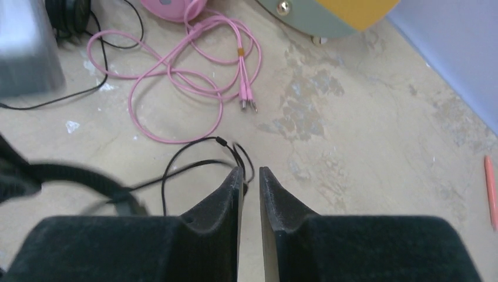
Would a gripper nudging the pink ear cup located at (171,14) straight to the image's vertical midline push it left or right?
Right
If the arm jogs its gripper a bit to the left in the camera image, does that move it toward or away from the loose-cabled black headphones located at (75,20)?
Toward
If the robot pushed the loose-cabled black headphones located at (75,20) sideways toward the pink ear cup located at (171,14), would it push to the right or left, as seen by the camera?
Right
